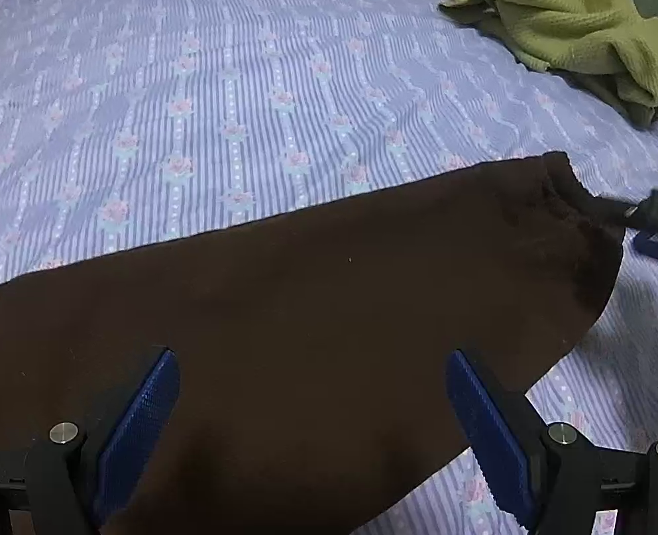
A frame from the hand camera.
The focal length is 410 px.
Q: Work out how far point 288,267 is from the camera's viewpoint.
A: I'd estimate 24.9 cm.
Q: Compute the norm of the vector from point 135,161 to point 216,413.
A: My estimate is 24.3 cm.
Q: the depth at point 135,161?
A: The camera is 32.6 cm from point 135,161.
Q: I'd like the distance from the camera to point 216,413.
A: Estimated at 19.5 cm.
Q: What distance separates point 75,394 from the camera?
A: 18.3 cm, roughly.
